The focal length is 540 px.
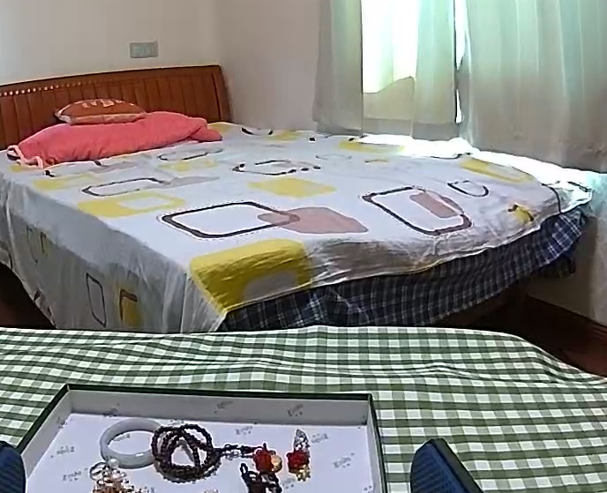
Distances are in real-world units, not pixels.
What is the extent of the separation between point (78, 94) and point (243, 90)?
3.071 feet

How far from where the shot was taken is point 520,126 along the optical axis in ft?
5.736

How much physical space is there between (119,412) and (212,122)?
2758mm

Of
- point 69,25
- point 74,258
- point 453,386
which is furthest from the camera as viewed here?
point 69,25

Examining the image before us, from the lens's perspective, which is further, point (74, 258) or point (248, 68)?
point (248, 68)

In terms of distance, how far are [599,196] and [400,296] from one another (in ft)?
3.343

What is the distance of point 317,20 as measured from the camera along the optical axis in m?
2.501

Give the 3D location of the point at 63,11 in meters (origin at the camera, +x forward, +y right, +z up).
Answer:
(2.504, -1.212, 1.287)

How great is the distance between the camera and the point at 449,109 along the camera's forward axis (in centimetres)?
201.0

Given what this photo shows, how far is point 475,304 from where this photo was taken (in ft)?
4.458

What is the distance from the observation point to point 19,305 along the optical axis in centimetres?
206.5

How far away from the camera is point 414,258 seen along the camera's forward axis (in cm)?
112.2

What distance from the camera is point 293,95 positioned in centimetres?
275.1

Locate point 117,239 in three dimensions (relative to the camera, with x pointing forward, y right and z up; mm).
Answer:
(994, -351, 17)

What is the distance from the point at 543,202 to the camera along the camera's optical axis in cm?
151.4

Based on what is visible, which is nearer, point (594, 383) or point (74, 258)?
point (594, 383)

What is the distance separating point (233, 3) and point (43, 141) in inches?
55.81

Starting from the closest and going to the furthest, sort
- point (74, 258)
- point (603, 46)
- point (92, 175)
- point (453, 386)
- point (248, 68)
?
1. point (453, 386)
2. point (74, 258)
3. point (603, 46)
4. point (92, 175)
5. point (248, 68)

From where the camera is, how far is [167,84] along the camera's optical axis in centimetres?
292.4

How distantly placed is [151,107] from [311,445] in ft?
8.836

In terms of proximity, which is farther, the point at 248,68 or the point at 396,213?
the point at 248,68

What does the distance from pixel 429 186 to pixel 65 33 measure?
84.03 inches

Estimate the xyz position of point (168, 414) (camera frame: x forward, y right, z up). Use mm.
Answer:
(541, -140, -177)
